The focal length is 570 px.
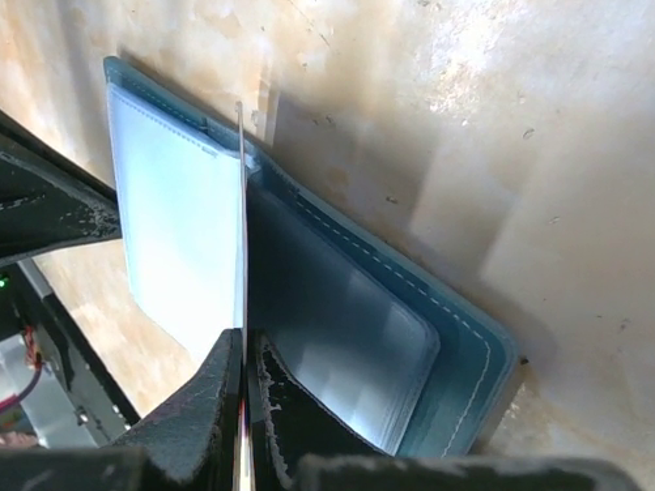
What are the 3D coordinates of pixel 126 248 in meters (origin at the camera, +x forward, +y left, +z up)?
(0.215, 0.079, -0.001)

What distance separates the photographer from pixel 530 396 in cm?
11.5

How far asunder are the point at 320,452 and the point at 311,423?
1.1 centimetres

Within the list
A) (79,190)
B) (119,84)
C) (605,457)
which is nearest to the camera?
(605,457)

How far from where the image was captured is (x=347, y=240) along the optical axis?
0.130 m

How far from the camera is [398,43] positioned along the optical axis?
106mm

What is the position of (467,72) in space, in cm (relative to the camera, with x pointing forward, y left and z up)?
(9.9, -2.3, 2.9)

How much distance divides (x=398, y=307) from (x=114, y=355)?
0.277 meters

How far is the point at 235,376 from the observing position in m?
0.106

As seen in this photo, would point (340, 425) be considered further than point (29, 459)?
Yes

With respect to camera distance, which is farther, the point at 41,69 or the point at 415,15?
the point at 41,69

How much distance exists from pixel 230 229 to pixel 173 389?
0.513 feet

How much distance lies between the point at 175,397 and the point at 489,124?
0.071 m

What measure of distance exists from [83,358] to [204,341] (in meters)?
0.273

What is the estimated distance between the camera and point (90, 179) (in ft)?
0.711

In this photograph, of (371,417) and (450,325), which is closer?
(450,325)

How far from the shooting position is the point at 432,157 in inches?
4.36

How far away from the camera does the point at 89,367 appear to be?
1.371ft

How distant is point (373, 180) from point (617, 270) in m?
0.050

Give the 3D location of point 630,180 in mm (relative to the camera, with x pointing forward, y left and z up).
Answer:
(87, -43, 9)

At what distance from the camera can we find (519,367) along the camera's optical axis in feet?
0.373

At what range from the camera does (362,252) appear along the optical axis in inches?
5.04

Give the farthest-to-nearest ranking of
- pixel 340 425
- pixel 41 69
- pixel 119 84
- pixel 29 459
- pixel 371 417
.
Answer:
pixel 41 69 → pixel 119 84 → pixel 371 417 → pixel 340 425 → pixel 29 459
